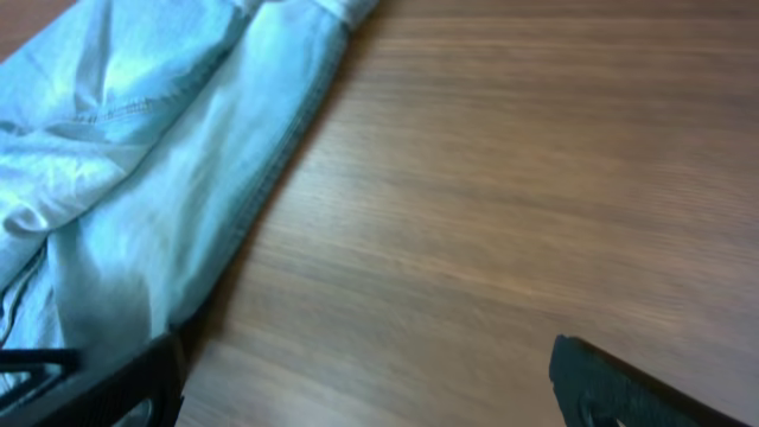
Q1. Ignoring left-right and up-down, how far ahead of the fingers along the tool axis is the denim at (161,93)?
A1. Roughly 22.2 centimetres

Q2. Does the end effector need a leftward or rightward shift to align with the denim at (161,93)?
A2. Left

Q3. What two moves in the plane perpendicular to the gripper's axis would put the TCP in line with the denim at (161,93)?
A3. 16.0 centimetres left / 3.4 centimetres up

